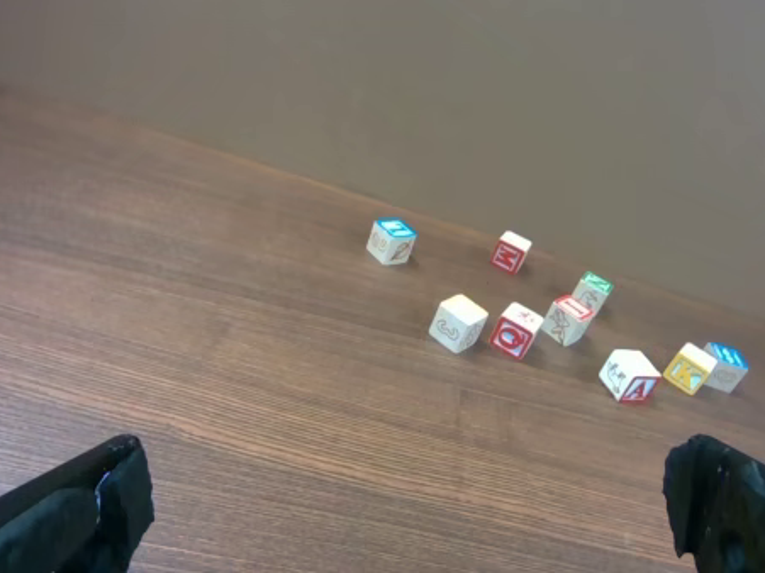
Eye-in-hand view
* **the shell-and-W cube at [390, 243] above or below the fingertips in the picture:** Above.
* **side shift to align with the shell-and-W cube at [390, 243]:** Left by 27 millimeters.
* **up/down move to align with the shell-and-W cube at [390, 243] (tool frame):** Down by 125 millimeters.
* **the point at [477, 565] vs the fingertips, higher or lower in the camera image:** Lower.
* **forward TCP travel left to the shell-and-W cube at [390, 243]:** 385 millimeters.
